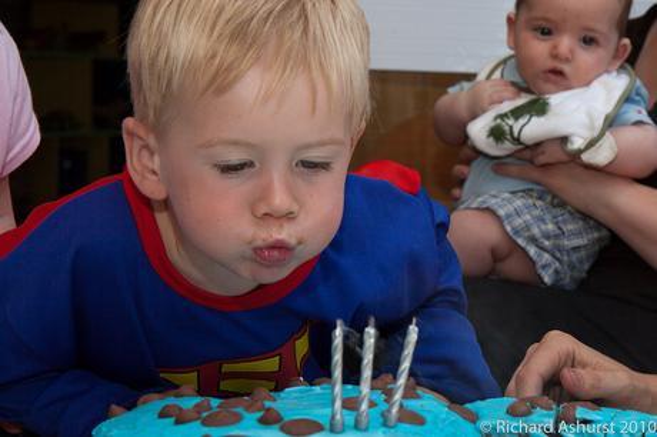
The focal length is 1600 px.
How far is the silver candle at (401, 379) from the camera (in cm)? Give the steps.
Edges: (416, 319), (388, 426)
Real span ≈ 5.4 cm
Span in pixels = √((416 - 388)² + (426 - 319)²) = 111 px
Distance = focal length × real span / span in pixels = 1600 × 5.4 / 111 = 77.8 cm
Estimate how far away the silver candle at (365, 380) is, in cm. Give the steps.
Edges: (371, 316), (361, 430)
Real span ≈ 5.5 cm
Span in pixels = √((371 - 361)² + (430 - 316)²) = 114 px
Distance = focal length × real span / span in pixels = 1600 × 5.5 / 114 = 77.2 cm
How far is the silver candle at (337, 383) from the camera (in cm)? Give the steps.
Edges: (338, 319), (336, 433)
Real span ≈ 5.5 cm
Span in pixels = √((338 - 336)² + (433 - 319)²) = 114 px
Distance = focal length × real span / span in pixels = 1600 × 5.5 / 114 = 77.2 cm
